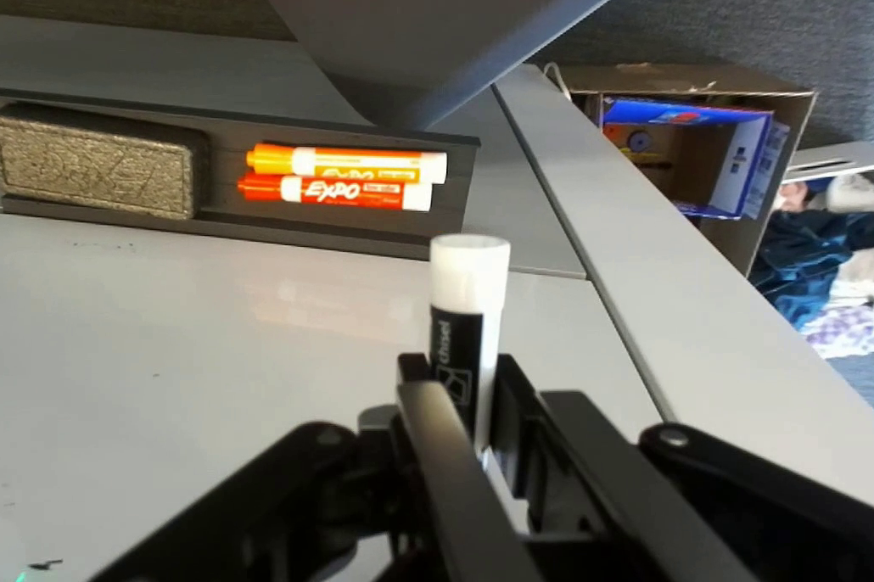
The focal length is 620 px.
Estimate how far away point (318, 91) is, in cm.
85.1
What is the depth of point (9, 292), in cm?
33.6
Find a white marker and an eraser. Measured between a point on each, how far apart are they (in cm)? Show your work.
White marker: at (469, 271), depth ≈ 14.0 cm
Eraser: at (92, 162), depth ≈ 38.3 cm
Difference across the image ≈ 20.1 cm
Depth difference = 38.3 - 14.0 = 24.3 cm
Total distance = √(difference across the image² + depth difference²) = √(20.1² + 24.3²) = 31.5 cm
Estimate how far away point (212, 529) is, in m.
0.09
